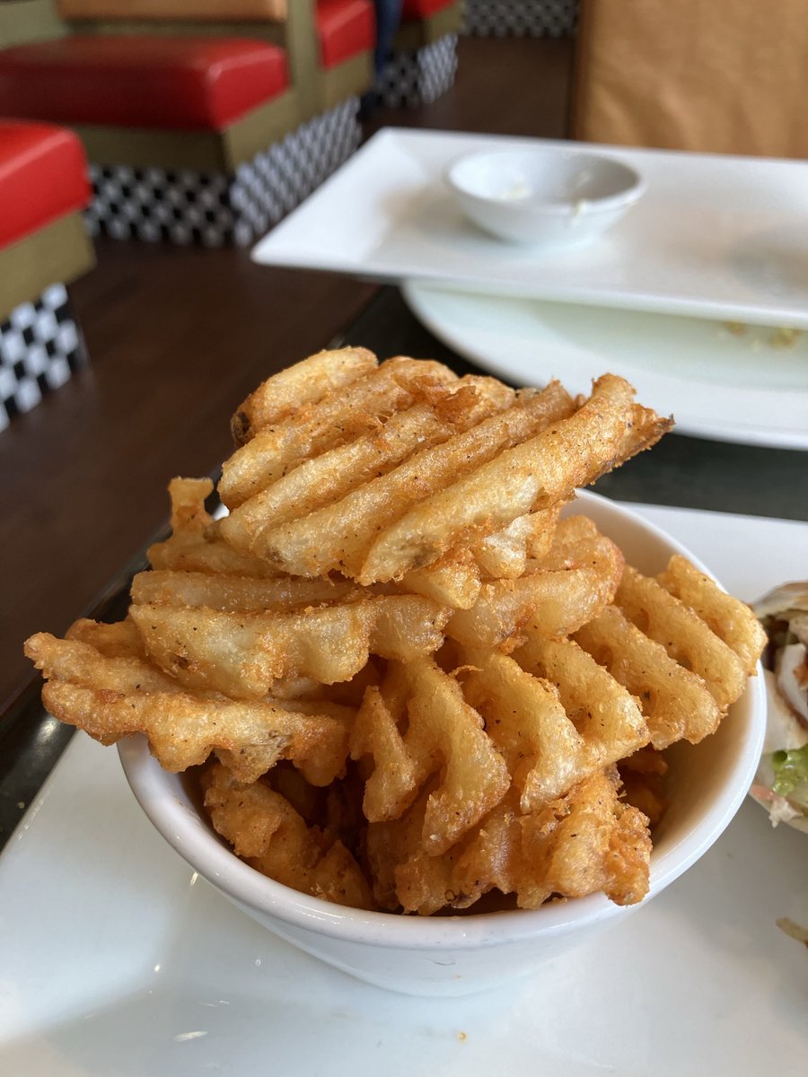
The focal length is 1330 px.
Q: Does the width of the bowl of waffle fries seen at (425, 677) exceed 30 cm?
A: Nope
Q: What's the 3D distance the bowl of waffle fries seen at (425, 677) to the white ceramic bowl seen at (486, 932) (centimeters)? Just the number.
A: 4.3
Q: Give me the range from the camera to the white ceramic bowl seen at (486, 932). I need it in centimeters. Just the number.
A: 21.1
